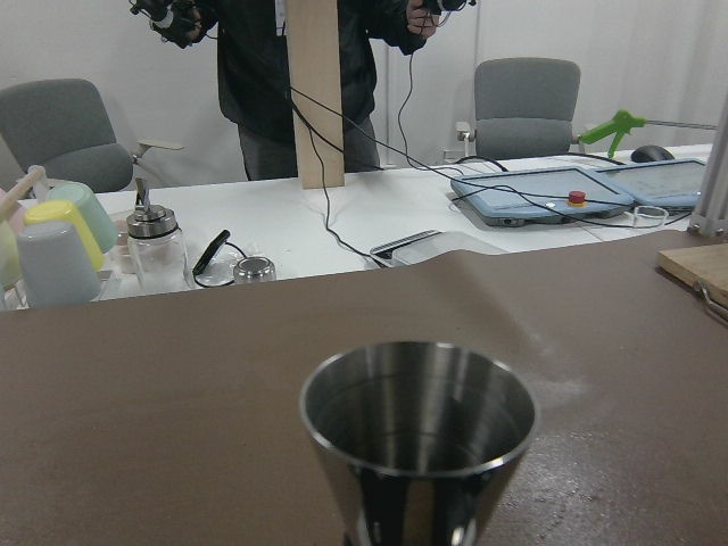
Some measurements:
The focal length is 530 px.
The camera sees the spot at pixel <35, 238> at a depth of 54.6 cm.
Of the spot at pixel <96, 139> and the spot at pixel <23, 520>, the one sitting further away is the spot at pixel <96, 139>.
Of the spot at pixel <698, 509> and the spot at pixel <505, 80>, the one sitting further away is the spot at pixel <505, 80>.
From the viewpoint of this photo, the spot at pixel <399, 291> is 54.8 cm away.
